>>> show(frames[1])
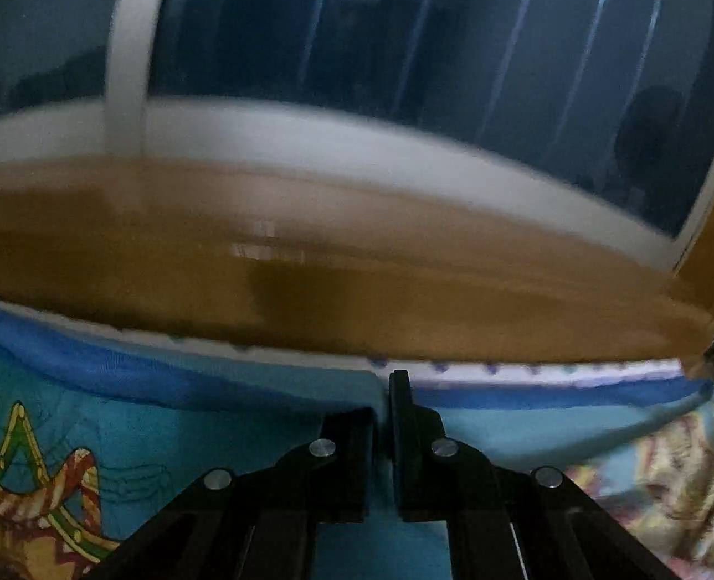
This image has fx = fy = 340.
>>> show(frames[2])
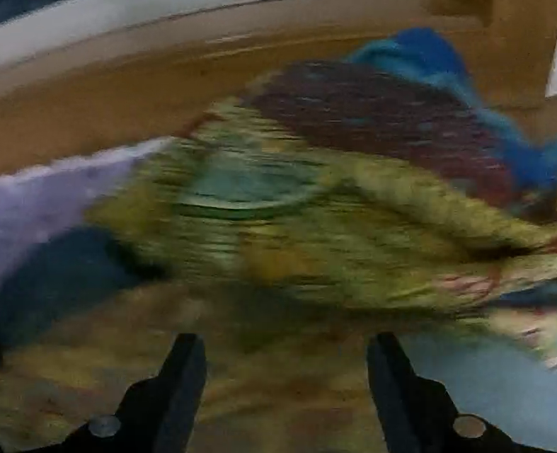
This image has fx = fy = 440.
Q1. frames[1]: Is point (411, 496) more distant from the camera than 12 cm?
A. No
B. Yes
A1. A

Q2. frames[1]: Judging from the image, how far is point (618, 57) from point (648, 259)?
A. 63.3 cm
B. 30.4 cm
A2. B

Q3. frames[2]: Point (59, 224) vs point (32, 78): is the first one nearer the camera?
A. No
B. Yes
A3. B

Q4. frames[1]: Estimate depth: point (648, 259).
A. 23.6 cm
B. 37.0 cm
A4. B

